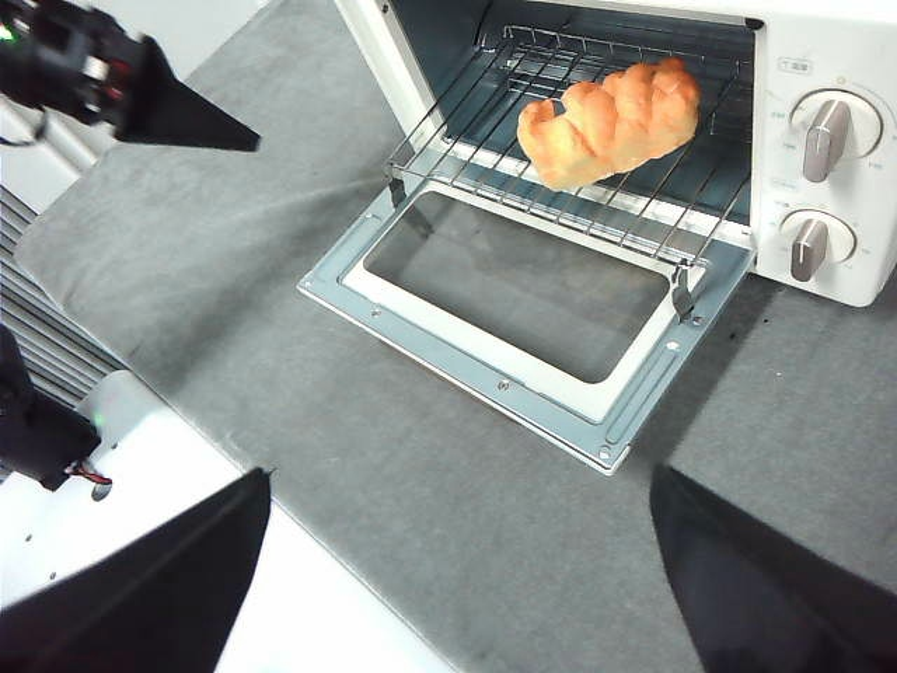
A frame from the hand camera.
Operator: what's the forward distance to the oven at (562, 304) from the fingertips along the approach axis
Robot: Approximately 33 centimetres.
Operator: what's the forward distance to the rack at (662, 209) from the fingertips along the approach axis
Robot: Approximately 30 centimetres.
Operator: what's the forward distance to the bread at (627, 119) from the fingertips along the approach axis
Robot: Approximately 28 centimetres.
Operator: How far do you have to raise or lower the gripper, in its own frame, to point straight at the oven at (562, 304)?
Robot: You'd move 7 centimetres down.
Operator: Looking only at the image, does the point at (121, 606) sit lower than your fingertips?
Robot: Yep.
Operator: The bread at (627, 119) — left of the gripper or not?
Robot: nope
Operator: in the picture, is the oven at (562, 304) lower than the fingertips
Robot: Nope.
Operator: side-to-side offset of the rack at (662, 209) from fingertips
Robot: My estimate is 13 centimetres right.
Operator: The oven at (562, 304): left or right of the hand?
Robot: right
